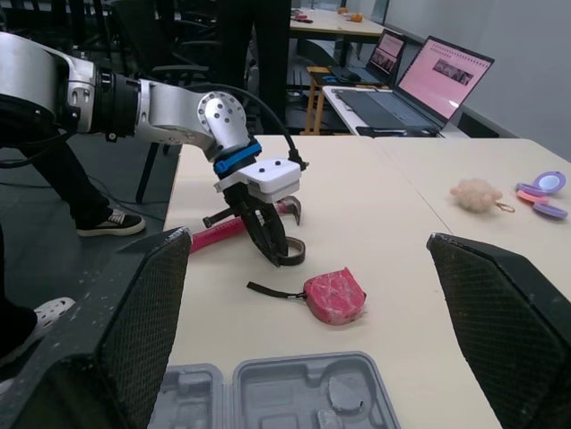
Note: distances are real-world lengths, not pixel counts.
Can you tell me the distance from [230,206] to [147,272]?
0.326 meters

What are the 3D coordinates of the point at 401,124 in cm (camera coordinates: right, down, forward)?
(33.8, -26.4, 102.3)

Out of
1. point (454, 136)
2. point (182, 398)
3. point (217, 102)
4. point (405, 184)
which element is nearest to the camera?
point (182, 398)

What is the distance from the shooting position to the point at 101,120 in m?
0.332

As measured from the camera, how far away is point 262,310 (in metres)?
0.356

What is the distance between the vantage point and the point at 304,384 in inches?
11.26

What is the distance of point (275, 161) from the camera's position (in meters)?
0.369

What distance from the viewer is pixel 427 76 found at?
1.178 meters

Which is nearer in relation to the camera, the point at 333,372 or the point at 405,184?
the point at 333,372

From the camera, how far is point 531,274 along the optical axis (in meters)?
0.068

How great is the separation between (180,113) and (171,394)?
259mm

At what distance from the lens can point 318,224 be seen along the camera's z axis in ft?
1.575

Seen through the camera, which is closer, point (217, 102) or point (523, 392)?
point (523, 392)

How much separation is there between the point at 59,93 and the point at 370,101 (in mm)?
1037

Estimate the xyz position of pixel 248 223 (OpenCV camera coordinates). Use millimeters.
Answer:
(-41, 10, 391)

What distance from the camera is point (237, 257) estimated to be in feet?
1.371

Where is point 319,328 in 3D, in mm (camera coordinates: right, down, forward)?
(33, 111, 342)

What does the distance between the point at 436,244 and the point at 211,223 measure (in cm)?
35.9

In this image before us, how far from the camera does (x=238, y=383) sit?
0.278 m

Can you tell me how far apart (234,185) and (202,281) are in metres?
0.111

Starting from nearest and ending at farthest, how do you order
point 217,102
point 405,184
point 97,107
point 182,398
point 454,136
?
1. point 182,398
2. point 97,107
3. point 217,102
4. point 405,184
5. point 454,136

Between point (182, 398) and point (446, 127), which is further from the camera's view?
point (446, 127)

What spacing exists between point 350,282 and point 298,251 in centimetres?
8.6
